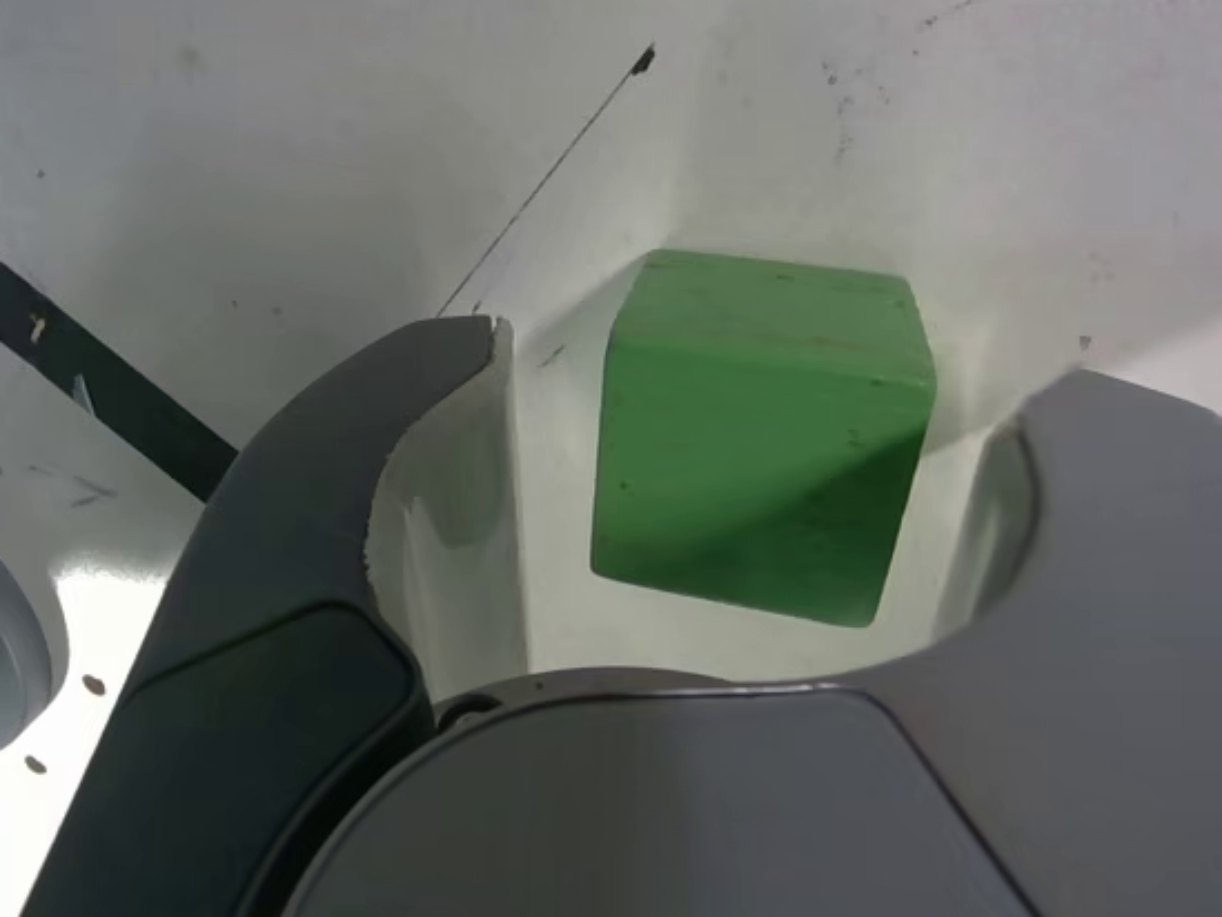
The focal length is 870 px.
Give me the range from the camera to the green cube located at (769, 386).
The green cube located at (769, 386) sits about 105 mm away.
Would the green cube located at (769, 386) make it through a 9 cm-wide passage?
Yes
